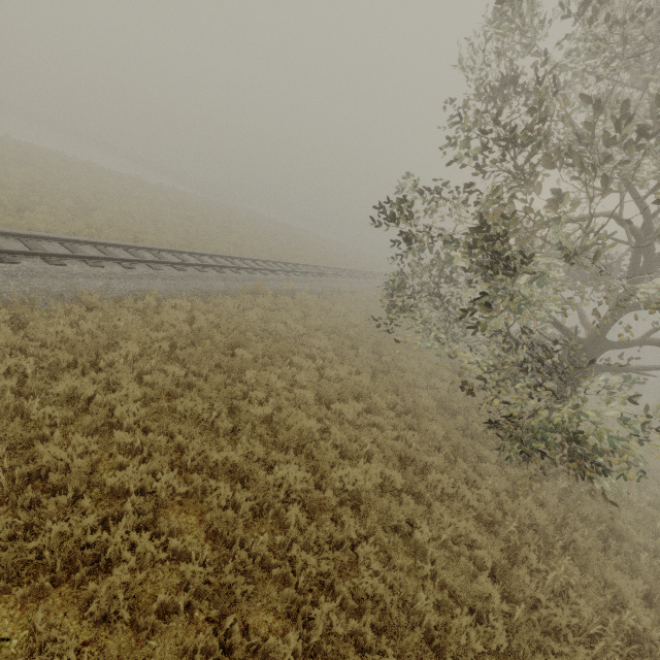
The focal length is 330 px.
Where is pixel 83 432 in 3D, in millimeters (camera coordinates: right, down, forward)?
(-4333, 1800, 5789)

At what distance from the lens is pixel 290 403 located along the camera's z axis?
28.7ft

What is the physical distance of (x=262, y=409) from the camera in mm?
7637

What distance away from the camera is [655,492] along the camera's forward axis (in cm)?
1248

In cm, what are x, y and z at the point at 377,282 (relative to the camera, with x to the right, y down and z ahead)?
(481, -481, 3312)

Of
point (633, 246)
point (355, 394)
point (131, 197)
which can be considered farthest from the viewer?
point (131, 197)

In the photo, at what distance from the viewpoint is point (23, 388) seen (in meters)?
5.97

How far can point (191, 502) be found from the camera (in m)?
5.48

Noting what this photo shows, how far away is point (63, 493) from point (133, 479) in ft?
2.94

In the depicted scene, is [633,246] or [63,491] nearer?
[63,491]

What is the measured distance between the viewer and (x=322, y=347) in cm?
1284

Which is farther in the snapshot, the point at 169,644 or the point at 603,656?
the point at 603,656

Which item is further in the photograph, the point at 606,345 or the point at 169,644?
the point at 606,345

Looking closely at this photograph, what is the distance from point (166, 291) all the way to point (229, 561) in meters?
9.57

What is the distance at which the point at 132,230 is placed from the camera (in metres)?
17.7

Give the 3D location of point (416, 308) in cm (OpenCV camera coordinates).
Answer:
(295, -73, 1132)

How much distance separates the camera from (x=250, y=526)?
5.46 meters

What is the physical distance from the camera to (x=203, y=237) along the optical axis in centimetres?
2277

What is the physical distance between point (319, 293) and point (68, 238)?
1250cm

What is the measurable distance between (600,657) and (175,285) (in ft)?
46.8

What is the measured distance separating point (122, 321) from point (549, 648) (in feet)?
37.8

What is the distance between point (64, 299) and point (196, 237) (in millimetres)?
13507

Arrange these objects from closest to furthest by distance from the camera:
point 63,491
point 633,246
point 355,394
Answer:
point 63,491 < point 633,246 < point 355,394
